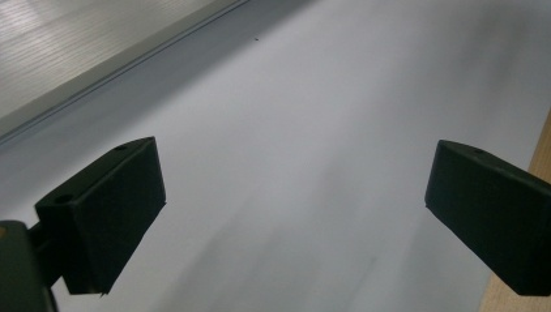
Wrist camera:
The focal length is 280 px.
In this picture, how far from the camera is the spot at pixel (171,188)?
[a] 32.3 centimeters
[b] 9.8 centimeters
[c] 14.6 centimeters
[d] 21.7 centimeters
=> [c] 14.6 centimeters
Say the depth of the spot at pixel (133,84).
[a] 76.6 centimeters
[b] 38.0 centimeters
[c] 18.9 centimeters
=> [c] 18.9 centimeters
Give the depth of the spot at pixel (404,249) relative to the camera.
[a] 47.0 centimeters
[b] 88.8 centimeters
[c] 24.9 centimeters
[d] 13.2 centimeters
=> [d] 13.2 centimeters
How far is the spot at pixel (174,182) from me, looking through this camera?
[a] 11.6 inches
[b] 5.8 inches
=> [b] 5.8 inches
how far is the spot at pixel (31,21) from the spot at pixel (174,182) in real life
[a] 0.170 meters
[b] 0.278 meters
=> [a] 0.170 meters
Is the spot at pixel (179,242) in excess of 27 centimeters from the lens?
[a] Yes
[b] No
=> [b] No
